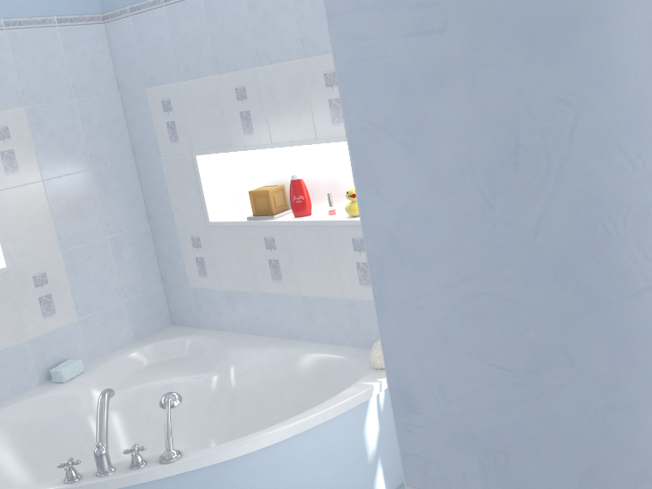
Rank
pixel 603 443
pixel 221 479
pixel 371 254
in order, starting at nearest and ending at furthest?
pixel 603 443 → pixel 371 254 → pixel 221 479

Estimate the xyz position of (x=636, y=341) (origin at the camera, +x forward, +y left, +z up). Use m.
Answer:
(0.35, -0.14, -0.05)

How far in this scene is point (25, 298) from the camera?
3.45m

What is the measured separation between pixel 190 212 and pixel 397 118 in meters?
3.38

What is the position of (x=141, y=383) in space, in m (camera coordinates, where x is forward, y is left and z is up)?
(3.54, 0.84, -0.64)

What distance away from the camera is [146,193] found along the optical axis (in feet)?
12.7

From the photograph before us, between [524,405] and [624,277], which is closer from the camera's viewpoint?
[624,277]

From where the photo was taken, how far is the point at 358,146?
0.42 metres

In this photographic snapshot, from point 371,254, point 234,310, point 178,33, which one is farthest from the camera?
point 234,310

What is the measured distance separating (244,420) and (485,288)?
3.13m

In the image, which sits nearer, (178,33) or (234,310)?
(178,33)

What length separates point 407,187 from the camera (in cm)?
41

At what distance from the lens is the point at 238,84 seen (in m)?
3.26

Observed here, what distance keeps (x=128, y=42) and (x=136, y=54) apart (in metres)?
0.08

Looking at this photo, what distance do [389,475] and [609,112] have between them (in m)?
2.77

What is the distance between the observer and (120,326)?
3821 millimetres

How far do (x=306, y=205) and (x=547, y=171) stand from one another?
2958 mm

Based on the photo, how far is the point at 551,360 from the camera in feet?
1.25

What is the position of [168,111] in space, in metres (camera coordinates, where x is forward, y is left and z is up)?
(3.60, 0.74, 0.63)

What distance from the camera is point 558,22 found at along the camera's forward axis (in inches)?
13.0

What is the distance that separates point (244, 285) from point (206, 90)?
0.91 meters

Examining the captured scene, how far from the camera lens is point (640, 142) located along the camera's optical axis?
323mm

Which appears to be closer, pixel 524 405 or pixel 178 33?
pixel 524 405
